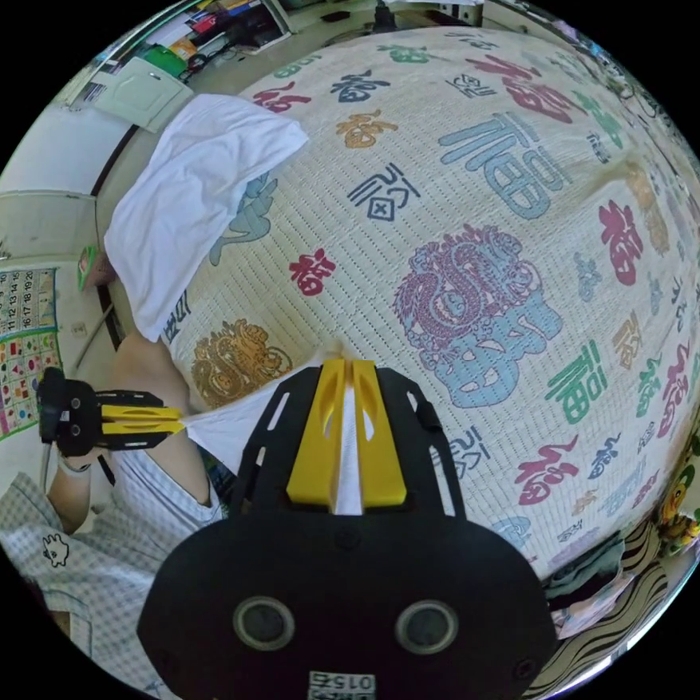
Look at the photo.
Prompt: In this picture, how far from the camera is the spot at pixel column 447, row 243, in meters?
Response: I'd estimate 0.185m.

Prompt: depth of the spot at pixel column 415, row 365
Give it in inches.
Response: Depth: 8.2in.

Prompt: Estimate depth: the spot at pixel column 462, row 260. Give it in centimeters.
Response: 18.5cm from the camera.

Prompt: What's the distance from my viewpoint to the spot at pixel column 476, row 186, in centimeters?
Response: Estimated at 16.9cm.

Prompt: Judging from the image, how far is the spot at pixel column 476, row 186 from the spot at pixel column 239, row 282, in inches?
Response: Around 10.5in.

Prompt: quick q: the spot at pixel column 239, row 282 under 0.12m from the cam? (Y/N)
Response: N.

